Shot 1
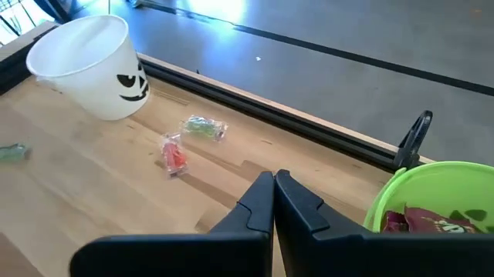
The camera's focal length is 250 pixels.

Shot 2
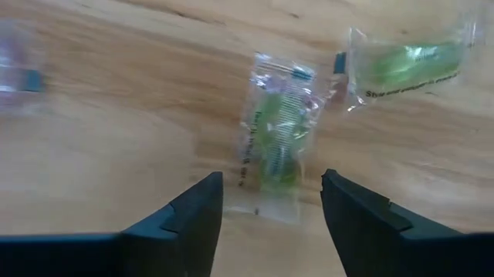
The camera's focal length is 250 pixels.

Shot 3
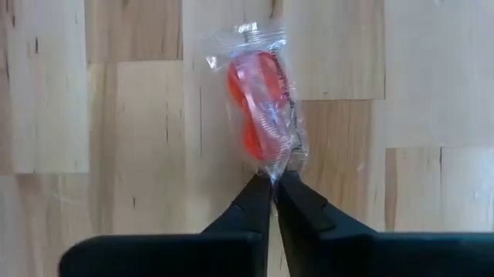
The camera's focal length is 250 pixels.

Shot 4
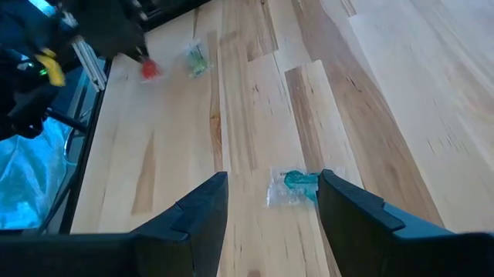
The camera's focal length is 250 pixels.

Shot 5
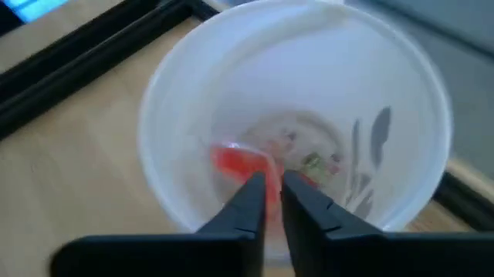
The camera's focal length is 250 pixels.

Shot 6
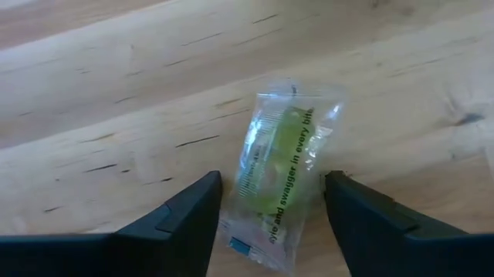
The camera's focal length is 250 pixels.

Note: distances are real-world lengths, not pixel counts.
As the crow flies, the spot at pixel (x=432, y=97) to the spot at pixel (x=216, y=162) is 4 inches.
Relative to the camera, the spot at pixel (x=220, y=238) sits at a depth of 4 inches.
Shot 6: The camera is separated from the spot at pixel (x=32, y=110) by 4 inches.
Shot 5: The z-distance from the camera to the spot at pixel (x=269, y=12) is 6 inches.
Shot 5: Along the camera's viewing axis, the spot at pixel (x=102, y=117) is 11 inches out.
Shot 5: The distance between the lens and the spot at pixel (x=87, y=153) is 10 inches.
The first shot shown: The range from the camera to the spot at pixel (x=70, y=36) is 16 inches.
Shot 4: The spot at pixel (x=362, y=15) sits 12 inches from the camera.
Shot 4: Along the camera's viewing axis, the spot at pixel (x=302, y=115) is 10 inches out.
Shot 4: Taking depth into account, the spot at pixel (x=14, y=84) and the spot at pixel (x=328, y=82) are 28 inches apart.
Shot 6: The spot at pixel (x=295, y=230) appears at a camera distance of 4 inches.
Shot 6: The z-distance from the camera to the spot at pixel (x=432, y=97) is 4 inches.
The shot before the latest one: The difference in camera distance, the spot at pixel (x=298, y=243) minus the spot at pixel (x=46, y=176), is -7 inches.
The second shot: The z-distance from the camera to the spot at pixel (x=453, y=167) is 5 inches.
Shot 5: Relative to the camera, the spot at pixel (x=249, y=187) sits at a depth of 3 inches.
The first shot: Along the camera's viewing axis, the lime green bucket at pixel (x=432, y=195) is 9 inches out.
